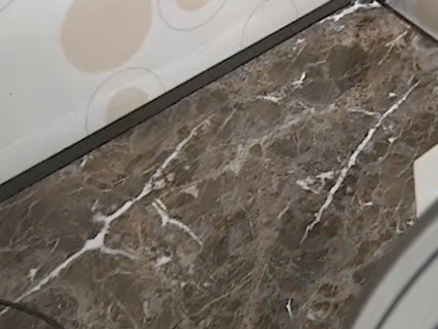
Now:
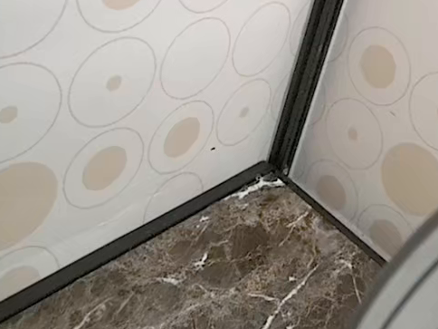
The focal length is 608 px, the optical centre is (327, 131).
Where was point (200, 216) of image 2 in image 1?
[296, 39]
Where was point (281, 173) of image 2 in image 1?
out of view
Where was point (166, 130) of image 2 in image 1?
out of view
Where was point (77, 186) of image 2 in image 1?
[171, 5]
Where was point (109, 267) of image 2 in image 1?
[210, 87]
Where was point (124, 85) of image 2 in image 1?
out of view
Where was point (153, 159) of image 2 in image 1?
out of view
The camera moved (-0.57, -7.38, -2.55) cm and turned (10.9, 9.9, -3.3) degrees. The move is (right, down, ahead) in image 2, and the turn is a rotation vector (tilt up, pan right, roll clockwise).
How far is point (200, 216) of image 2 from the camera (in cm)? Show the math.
Match in image 1: (296, 39)
Lens distortion: small, but non-square pixels can throw off triangulation
Depth by eye ≈ 81.8 cm
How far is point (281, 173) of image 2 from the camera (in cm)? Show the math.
Match in image 1: out of view, so can't triangulate
Depth by eye ≈ 96.2 cm
